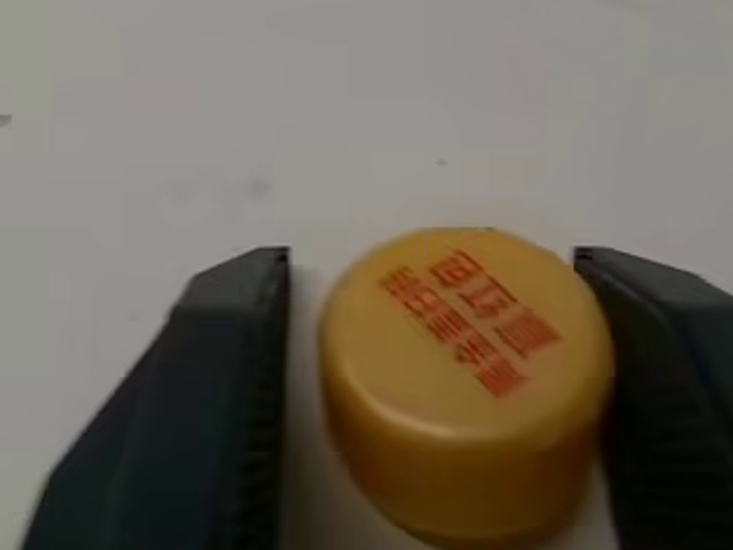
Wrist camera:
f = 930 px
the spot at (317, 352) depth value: 9.8 cm
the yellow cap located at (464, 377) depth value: 8.8 cm
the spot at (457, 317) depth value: 8.8 cm
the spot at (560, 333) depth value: 8.4 cm
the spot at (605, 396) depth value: 8.4 cm
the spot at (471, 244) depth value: 9.3 cm
